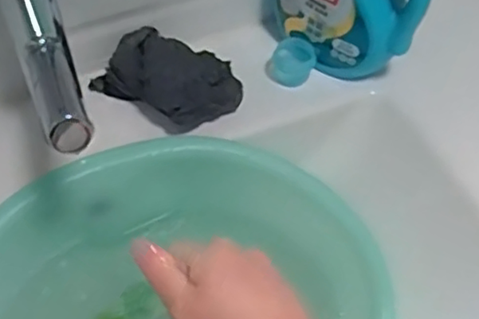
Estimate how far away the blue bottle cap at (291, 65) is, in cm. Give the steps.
Endpoints: (304, 39), (279, 84)
Physical size ≈ 5.1 cm
Apparent size = √((304 − 279)² + (84 − 39)²) = 51 px
Focal length ≈ 630 px
Depth = focal length × physical size ÷ apparent size = 630 × 5.1 ÷ 51 = 63.0 cm
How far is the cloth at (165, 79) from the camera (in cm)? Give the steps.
Endpoints: (113, 52), (235, 110)
Physical size ≈ 13.0 cm
Apparent size = √((235 − 113)² + (110 − 52)²) = 135 px
Depth = focal length × physical size ÷ apparent size = 630 × 13.0 ÷ 135 = 60.7 cm
